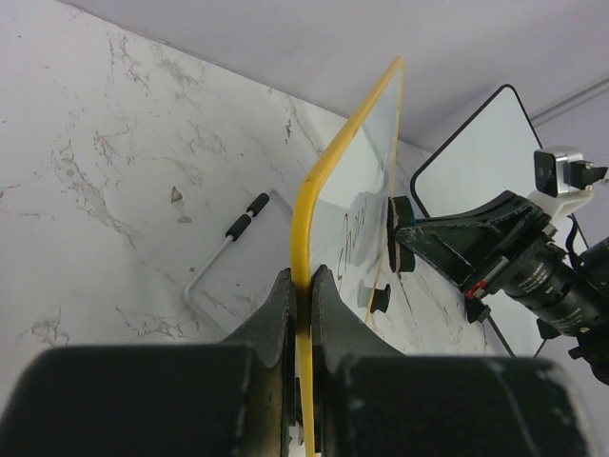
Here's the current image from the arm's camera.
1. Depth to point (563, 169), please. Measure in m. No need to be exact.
0.32 metres
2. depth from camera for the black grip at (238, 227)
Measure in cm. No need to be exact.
31 centimetres
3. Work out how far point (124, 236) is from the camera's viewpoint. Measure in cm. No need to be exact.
23 centimetres
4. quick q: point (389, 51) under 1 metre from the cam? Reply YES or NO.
YES
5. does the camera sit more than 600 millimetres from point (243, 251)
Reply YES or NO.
NO
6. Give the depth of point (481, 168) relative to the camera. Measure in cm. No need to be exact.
60 centimetres
